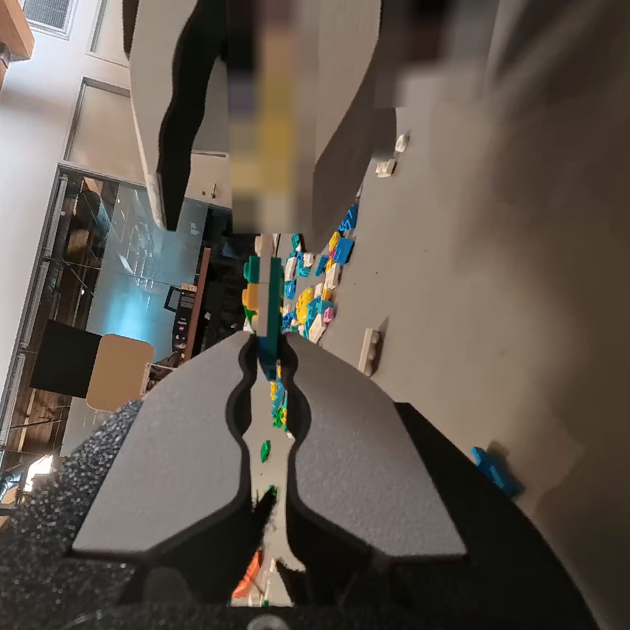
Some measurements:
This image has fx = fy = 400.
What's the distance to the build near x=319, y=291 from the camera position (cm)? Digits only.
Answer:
30.4
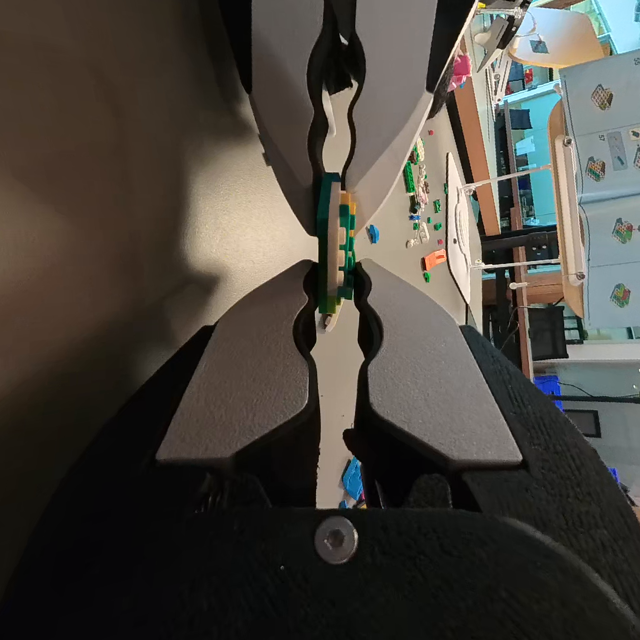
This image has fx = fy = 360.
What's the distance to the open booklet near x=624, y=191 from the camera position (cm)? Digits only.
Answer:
46.9
